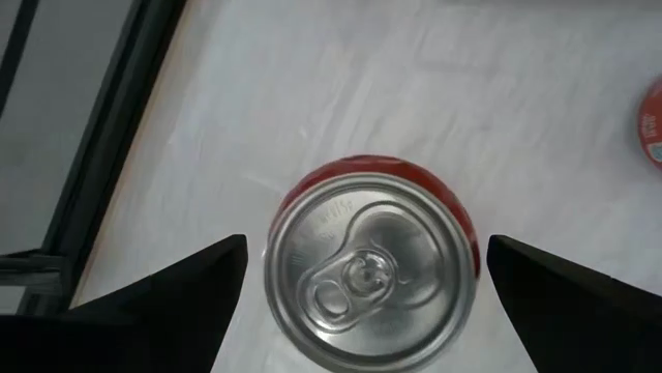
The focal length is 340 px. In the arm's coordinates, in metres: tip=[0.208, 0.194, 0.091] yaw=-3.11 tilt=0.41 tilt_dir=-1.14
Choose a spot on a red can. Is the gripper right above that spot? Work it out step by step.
Red can: at (373, 270)
Spot straight below the gripper: (364, 248)
Offset right in the image: about 0.003 m
Offset up in the image: about -0.004 m
Image right, in the arm's axes = (cos(yaw), sin(yaw)) = (cos(-3.11), sin(-3.11)) = (-1.000, -0.032)
Image up, in the arm's axes = (-sin(yaw), cos(yaw)) = (0.032, -1.000)
Move = offset right * image right + offset up * image up = 0.003 * (-1.000, -0.032) + (-0.004) * (0.032, -1.000) = (-0.003, 0.004) m
New position = tip + move = (0.208, 0.194) + (-0.003, 0.004) = (0.205, 0.198) m
Distance to move = sqrt((-0.003)^2 + 0.004^2) = 0.005 m
Lined up (within 0.02 m)? 0.005 < 0.02, so yes
